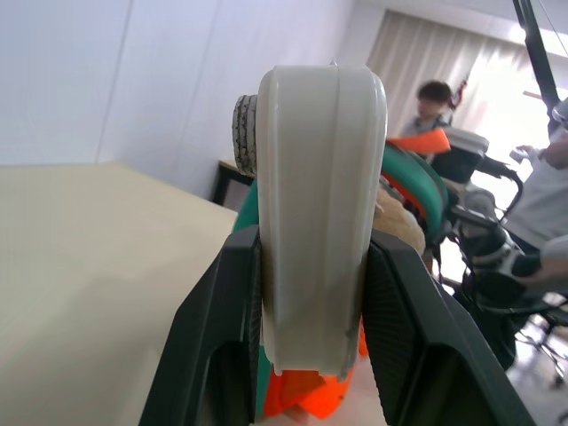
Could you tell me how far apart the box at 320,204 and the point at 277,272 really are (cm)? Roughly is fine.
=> I'd say 2 cm.
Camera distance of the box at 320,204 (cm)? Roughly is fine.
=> The camera is 8 cm from the box at 320,204.
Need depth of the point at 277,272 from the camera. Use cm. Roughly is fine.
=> About 8 cm.
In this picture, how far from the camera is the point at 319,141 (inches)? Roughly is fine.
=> Looks like 3 in.
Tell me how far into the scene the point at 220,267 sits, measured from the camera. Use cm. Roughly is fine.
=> 7 cm or so.
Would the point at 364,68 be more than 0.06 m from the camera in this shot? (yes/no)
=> Yes
